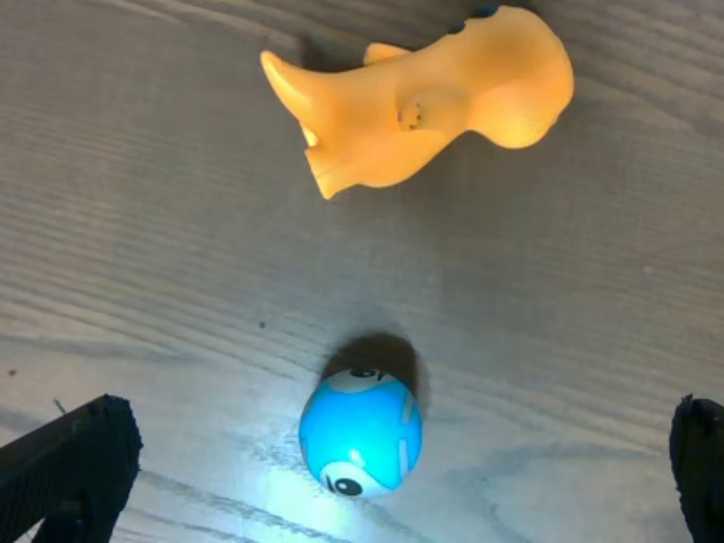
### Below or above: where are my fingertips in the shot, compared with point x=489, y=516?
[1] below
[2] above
2

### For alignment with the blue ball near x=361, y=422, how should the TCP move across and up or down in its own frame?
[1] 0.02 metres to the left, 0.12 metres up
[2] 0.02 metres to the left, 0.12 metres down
2

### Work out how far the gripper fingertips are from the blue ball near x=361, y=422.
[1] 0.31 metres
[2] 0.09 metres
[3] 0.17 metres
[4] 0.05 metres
3

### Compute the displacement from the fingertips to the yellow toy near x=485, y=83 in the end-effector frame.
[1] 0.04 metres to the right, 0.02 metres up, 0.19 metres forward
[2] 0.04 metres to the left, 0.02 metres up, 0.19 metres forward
1

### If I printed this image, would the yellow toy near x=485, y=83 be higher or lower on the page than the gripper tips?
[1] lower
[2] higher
2

